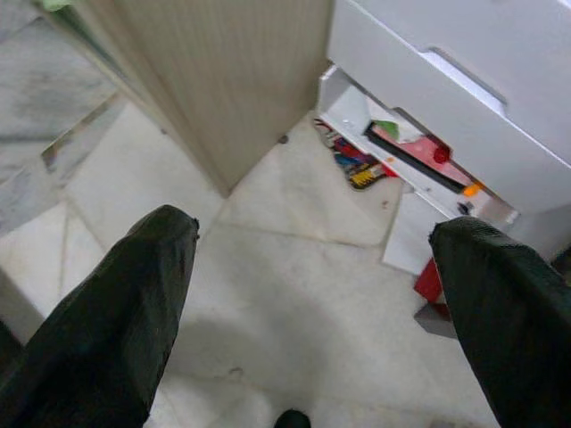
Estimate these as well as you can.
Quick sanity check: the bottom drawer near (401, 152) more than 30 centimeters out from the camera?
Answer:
Yep.
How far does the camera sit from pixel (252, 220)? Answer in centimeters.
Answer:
73.3 centimeters.
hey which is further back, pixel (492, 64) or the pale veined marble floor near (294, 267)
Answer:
The pale veined marble floor near (294, 267).
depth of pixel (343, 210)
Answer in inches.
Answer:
28.9 inches.
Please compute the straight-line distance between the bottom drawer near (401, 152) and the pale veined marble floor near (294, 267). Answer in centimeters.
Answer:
30.4 centimeters.
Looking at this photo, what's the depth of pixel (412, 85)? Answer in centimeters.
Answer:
50.1 centimeters.
